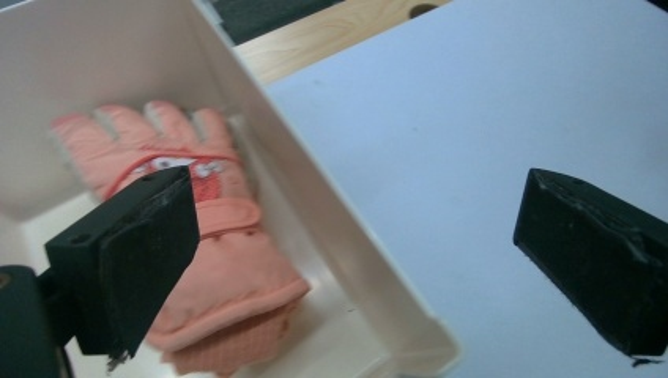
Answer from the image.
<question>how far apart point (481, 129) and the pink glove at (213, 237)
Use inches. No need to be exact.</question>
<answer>11 in.</answer>
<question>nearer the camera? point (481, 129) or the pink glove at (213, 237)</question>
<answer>The pink glove at (213, 237).</answer>
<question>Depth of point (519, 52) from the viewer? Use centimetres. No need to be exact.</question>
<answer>38 cm.</answer>
